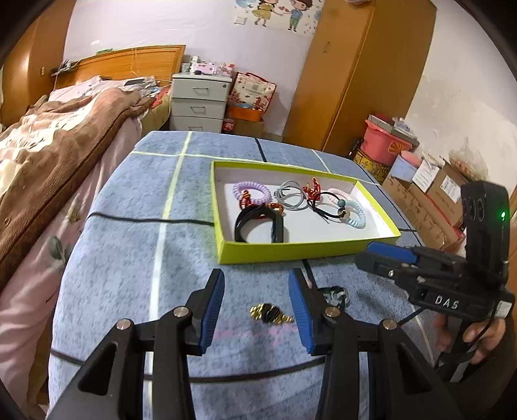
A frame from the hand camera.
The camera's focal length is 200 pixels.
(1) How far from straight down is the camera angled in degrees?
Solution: 52
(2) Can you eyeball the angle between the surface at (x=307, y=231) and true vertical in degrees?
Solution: 88
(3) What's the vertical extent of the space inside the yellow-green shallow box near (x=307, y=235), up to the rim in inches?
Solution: 1
